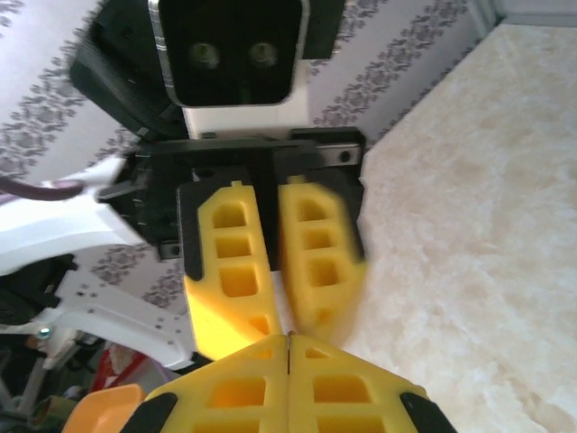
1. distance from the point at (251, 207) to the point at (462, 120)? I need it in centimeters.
roughly 58.8 centimeters
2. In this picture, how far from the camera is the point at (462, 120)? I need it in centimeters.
Roughly 59.6 centimeters from the viewpoint.
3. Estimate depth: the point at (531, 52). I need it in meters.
Maybe 0.575 meters.
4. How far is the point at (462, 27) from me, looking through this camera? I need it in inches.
The point at (462, 27) sits about 28.5 inches away.
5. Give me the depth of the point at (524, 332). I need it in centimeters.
Depth: 36.8 centimeters.
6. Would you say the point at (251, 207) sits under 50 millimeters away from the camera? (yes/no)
No
